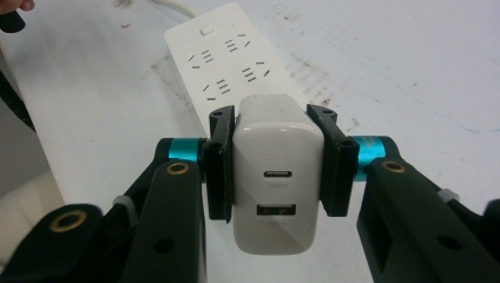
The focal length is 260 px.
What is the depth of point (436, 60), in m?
0.238
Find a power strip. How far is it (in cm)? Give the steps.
Position in the image: (230, 67)
Edge pixels: (186, 90), (273, 52)
Size in pixels = √((273 − 186)² + (90 − 52)²) = 95 px
Physical size ≈ 8.6 cm
Depth = focal length × physical size / size in pixels = 260 × 8.6 / 95 = 23.5 cm
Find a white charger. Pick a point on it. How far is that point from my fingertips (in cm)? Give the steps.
Where the fingertips would meet: at (269, 160), depth ≈ 11.2 cm
White charger: at (278, 139), depth ≈ 8.7 cm
Ahead = object depth − fingertip depth = 8.7 − 11.2 = -2.5 cm
Right of the fingertips ≈ 0.1 cm
Down from the fingertips ≈ -0.9 cm
Distance = √(ahead² + right² + down²) = √((-2.5)² + 0.1² + (-0.9)²) = 2.7 cm
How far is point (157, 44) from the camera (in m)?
0.309
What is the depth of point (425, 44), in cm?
24.7
